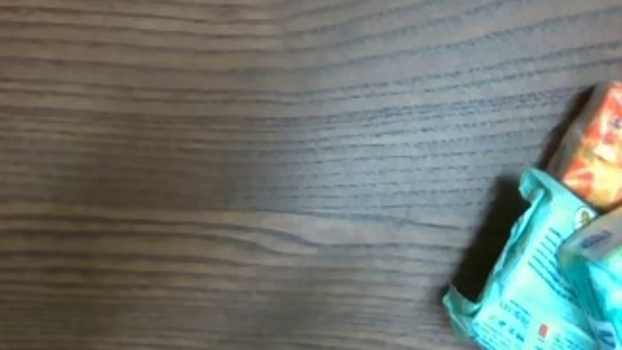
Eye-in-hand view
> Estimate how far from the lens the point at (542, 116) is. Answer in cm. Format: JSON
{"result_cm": 27.2}
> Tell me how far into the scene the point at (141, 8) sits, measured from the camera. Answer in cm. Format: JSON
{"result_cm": 26.8}
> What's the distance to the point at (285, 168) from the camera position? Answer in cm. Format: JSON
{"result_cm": 26.8}
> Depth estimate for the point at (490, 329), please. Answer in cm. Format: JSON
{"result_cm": 23.6}
